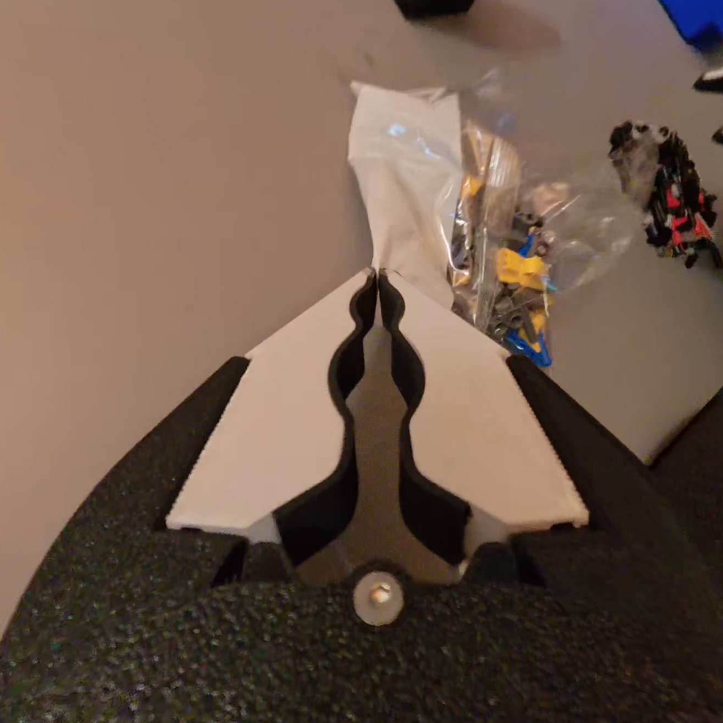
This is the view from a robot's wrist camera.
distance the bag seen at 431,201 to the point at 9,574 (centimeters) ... 18.5
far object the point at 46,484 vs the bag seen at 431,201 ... bag seen at 431,201
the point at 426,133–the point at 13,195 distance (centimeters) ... 15.5
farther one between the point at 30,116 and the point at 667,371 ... point at 667,371
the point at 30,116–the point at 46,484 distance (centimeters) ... 12.5
